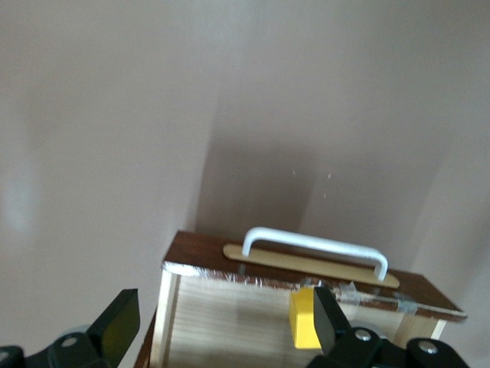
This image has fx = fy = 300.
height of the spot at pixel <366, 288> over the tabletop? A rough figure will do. 17 centimeters
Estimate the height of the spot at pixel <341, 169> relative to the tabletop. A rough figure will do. 0 centimeters
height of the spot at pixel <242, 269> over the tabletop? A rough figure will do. 17 centimeters
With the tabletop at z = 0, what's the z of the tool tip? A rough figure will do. 30 centimeters
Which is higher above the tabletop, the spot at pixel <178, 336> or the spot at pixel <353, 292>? the spot at pixel <353, 292>
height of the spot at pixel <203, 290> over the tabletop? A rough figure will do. 12 centimeters
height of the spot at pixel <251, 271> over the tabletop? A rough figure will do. 17 centimeters
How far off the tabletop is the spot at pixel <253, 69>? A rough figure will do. 0 centimeters
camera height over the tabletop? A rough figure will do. 43 centimeters
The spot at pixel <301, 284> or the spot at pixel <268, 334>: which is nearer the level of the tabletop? the spot at pixel <268, 334>
